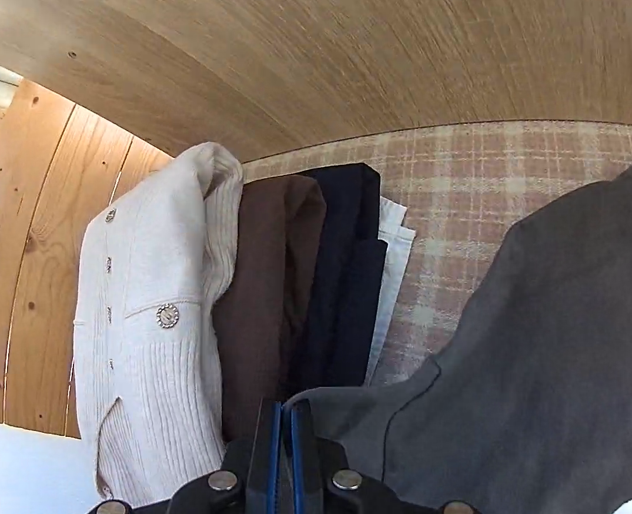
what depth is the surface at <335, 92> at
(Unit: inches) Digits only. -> 9.8
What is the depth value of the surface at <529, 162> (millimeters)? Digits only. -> 171
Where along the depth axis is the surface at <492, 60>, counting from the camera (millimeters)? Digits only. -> 174
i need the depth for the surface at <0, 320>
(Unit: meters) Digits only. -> 0.309
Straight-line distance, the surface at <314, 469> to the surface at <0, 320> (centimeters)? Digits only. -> 44.7
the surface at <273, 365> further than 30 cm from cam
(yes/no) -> no
